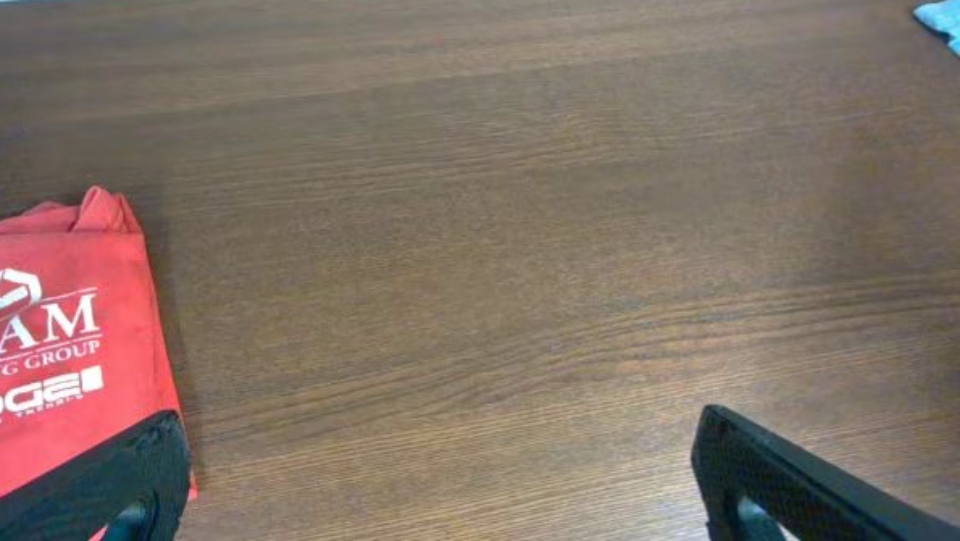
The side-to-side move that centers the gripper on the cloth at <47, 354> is twenty-four centimetres to the left.
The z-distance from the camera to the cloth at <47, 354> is thirty-one centimetres.
